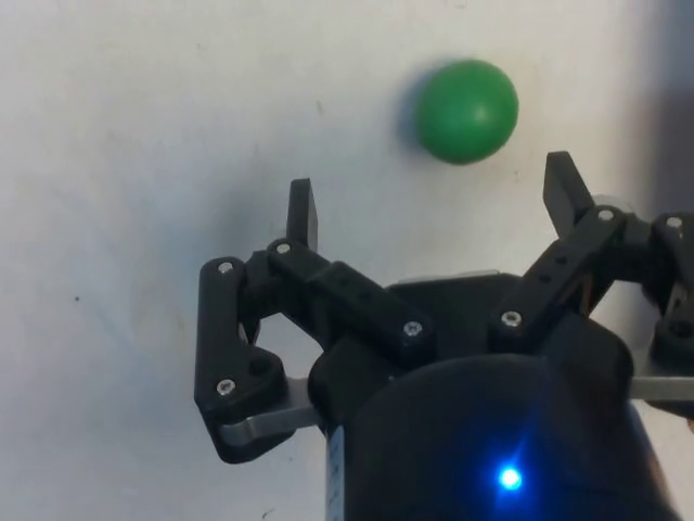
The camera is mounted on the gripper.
Looking through the camera, the green ball located at (x=466, y=116) is about 26.7 centimeters away.
To grasp the green ball located at (x=466, y=116), the gripper must open about 4.2 centimeters.
